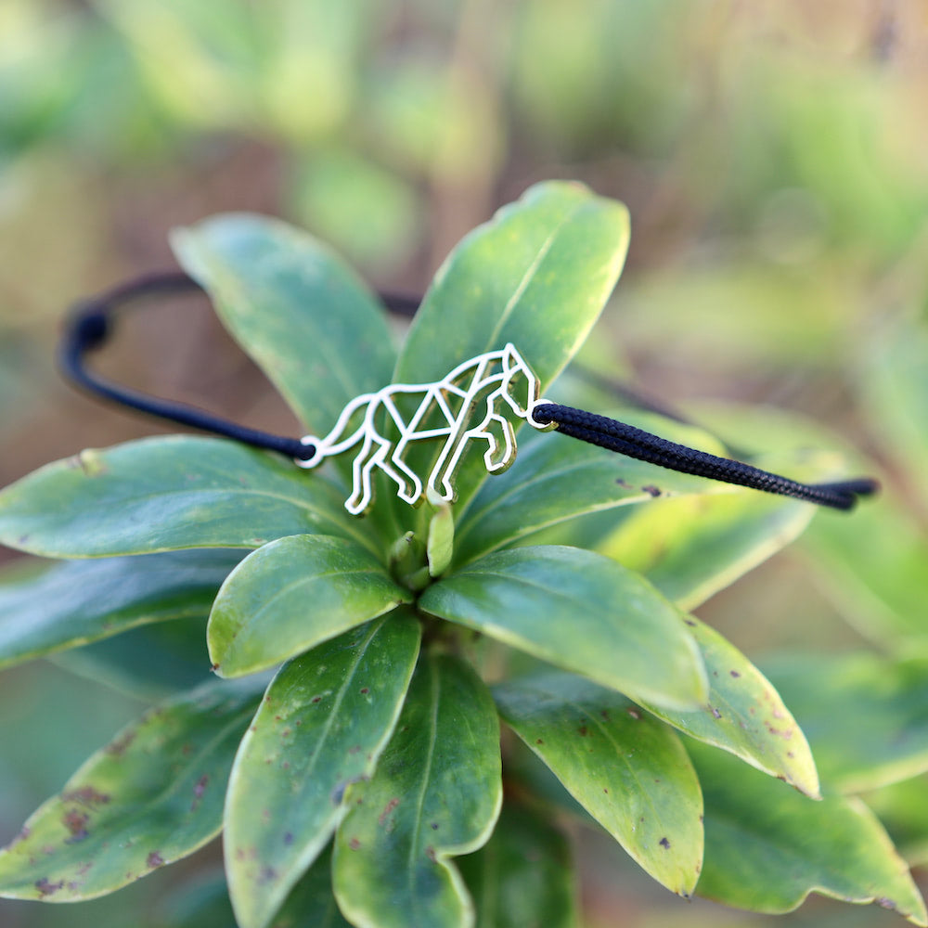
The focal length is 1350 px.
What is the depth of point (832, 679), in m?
0.139
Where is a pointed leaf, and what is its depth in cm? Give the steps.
Position in the image: (519, 293)
Endpoints: (413, 455), (599, 199)
Size in pixels = √((599 − 413)² + (455 − 199)²) = 316 px
Physical size ≈ 2.8 cm
Distance from the camera = focal length × physical size / size in pixels = 1350 × 2.8 / 316 = 12.0 cm
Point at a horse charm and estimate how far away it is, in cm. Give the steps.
Position in the image: (433, 422)
Endpoints: (303, 467), (537, 385)
Size in pixels = √((537 − 303)² + (467 − 385)²) = 248 px
Physical size ≈ 2.1 cm
Distance from the camera = focal length × physical size / size in pixels = 1350 × 2.1 / 248 = 11.4 cm
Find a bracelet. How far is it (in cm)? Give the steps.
Position in the image: (431, 417)
Endpoints: (58, 355), (877, 489)
Size in pixels = √((877 − 58)² + (489 − 355)²) = 830 px
Physical size ≈ 7.1 cm
Distance from the camera = focal length × physical size / size in pixels = 1350 × 7.1 / 830 = 11.5 cm
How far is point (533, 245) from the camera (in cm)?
11.8
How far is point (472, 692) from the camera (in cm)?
11.5
